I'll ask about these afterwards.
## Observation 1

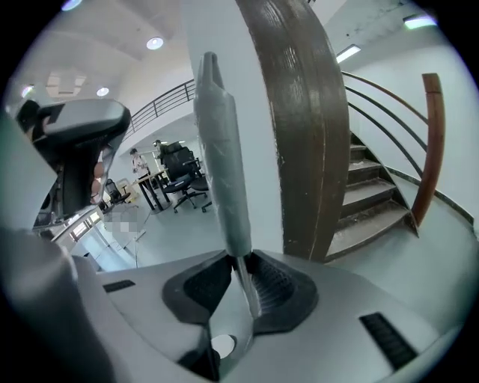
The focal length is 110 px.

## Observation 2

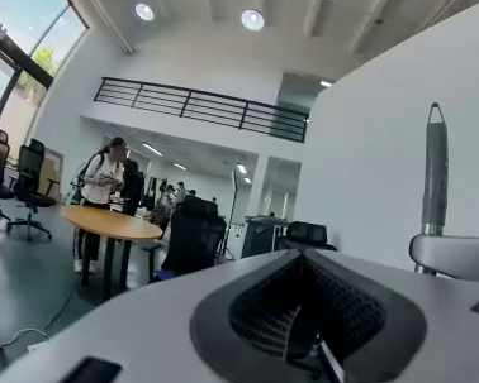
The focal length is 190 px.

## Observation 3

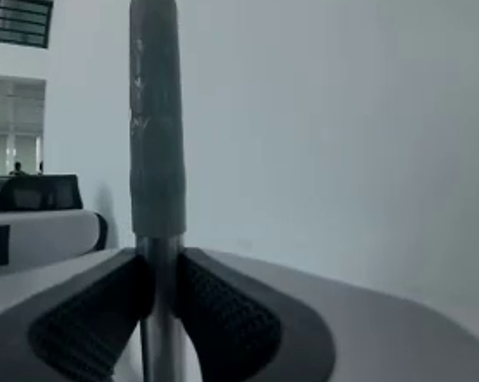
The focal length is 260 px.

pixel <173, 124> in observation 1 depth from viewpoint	3.92 meters
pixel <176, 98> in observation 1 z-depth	3.30 meters
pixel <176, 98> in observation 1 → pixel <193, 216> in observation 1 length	4.80 meters
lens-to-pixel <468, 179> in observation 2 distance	0.36 meters
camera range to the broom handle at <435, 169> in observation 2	0.18 meters
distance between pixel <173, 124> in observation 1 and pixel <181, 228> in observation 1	4.68 meters
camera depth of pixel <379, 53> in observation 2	3.86 meters
